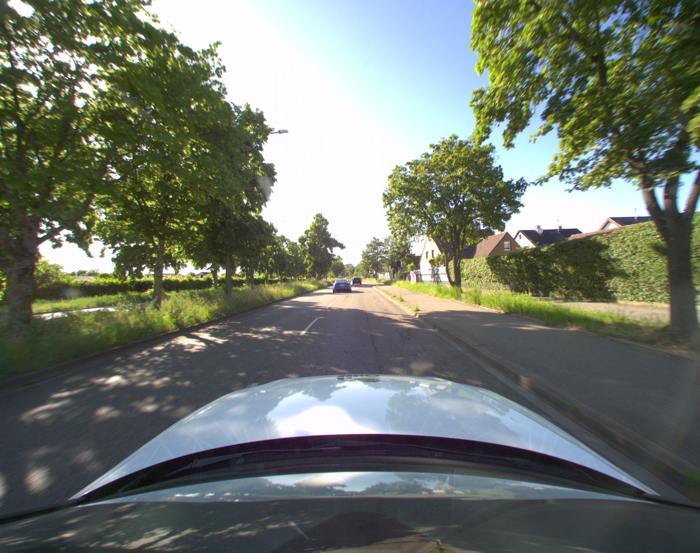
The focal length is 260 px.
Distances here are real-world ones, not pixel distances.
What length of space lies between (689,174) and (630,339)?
2.72 meters

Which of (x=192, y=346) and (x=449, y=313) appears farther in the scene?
(x=449, y=313)

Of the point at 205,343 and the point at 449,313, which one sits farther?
the point at 449,313

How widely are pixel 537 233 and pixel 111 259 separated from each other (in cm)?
5459

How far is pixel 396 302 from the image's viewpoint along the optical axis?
15057 mm

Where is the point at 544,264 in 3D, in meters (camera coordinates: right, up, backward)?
(8.65, 0.46, -11.95)

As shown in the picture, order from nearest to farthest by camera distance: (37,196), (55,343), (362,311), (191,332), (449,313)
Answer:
1. (55,343)
2. (37,196)
3. (191,332)
4. (449,313)
5. (362,311)

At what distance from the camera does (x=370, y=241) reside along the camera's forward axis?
70.0m

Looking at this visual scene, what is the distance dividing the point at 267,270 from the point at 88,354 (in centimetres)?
5147

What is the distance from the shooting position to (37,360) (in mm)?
4603

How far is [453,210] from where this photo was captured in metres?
13.1

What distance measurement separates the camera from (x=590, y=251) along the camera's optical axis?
30.8ft

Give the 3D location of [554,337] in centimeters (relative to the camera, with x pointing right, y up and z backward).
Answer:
(398, -123, -523)

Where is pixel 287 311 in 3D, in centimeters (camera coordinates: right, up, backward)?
(-316, -170, -1230)

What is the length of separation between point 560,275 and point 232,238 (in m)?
15.1

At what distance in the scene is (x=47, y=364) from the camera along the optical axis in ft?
15.0

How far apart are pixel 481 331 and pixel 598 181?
375 centimetres

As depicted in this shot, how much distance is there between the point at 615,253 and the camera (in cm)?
847

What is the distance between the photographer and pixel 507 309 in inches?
330

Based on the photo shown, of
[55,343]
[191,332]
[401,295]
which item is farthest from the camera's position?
[401,295]

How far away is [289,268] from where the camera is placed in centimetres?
7586

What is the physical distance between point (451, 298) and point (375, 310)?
177 inches

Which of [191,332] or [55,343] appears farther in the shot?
[191,332]
